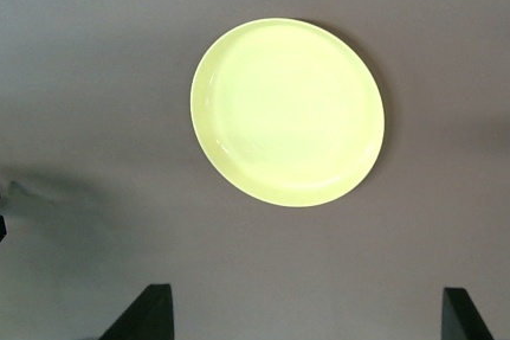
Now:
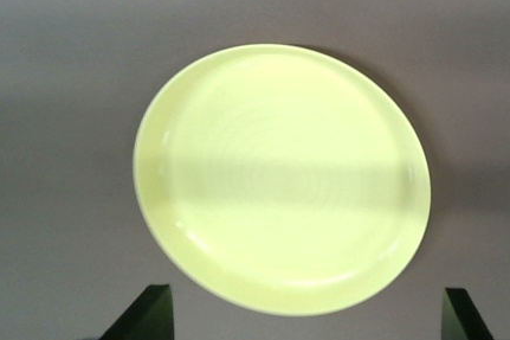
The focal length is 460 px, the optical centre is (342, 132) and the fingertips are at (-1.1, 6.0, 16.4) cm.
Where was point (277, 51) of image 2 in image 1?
[274, 24]
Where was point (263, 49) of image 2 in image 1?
[265, 22]
